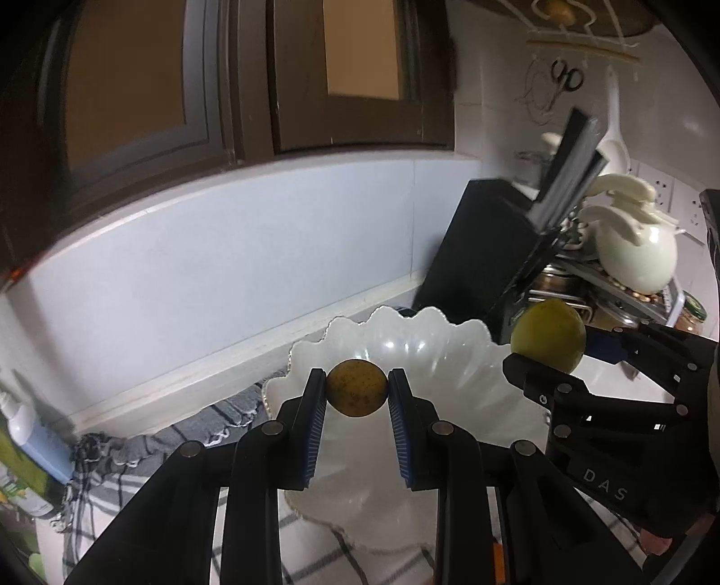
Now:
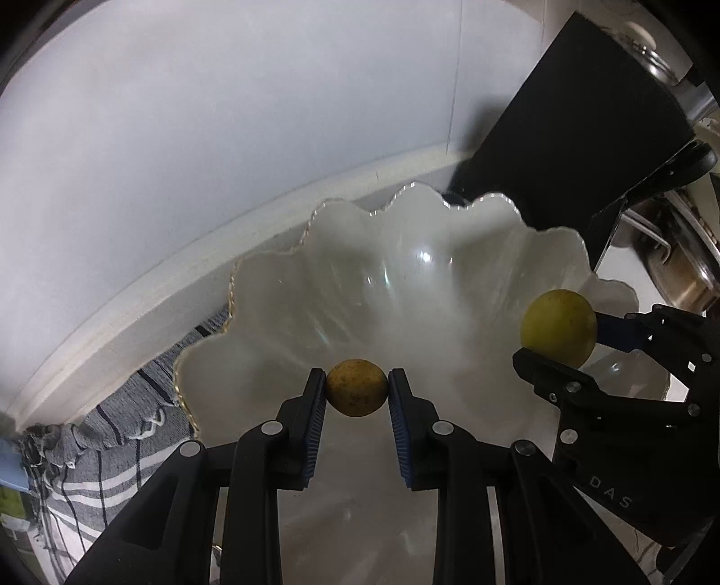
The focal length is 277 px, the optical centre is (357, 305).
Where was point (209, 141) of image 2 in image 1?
[276, 280]
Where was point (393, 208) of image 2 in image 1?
[371, 320]
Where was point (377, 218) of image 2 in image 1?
[362, 326]
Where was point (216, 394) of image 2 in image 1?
[281, 404]
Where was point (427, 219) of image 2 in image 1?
[390, 326]
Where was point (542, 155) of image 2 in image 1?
[458, 278]
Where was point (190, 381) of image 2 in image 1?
[270, 394]
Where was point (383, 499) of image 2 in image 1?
[365, 470]
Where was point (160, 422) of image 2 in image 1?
[226, 435]
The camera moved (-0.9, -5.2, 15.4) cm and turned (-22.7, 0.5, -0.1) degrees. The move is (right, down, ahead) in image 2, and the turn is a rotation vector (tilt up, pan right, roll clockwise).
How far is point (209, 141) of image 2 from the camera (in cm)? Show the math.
In image 1: (276, 280)
Lens distortion: too large to triangulate
Depth by eye ≈ 12.8 cm
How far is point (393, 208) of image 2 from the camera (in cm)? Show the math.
In image 1: (371, 320)
Lens distortion: small
Without the rotation = (371, 320) rotated by (22.7, -0.5, 0.1) degrees = (369, 206)
Shift in x = 369 − 393 = -24 px
Pixels from centre = 369 − 357 = 12 px
Depth = (focal length × move right − pixels from centre × move ahead) / shift = (277 × (-0.9) − 12 × 15.4) / (-24) = (-249.3 − 184.8) / (-24) = -434.1 / (-24) = 18.1 cm
